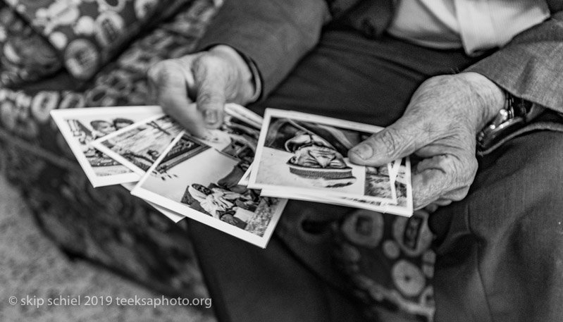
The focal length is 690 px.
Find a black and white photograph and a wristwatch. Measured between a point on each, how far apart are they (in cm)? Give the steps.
Black and white photograph: at (213, 183), depth ≈ 62.5 cm
Wristwatch: at (507, 121), depth ≈ 64.0 cm
Offset across the image ≈ 27.8 cm
Depth offset = 64.0 − 62.5 = 1.5 cm
Straight-line distance = √(offset across the image² + depth offset²) = √(27.8² + 1.5²) = 27.8 cm
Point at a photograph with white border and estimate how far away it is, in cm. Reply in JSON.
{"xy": [364, 204], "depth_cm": 56.4}
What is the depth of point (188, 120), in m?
0.67
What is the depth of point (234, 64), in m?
0.73
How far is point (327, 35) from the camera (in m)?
0.82
